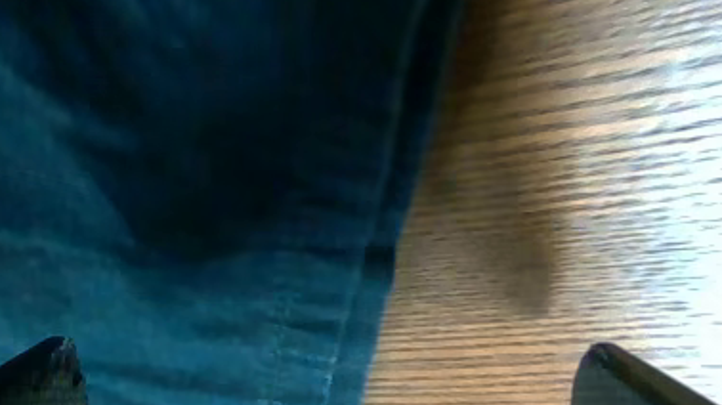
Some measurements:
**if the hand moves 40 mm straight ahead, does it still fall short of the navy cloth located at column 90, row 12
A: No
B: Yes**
A

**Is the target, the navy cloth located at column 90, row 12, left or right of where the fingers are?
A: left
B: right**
A

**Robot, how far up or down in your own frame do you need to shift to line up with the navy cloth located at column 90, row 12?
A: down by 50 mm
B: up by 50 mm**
B

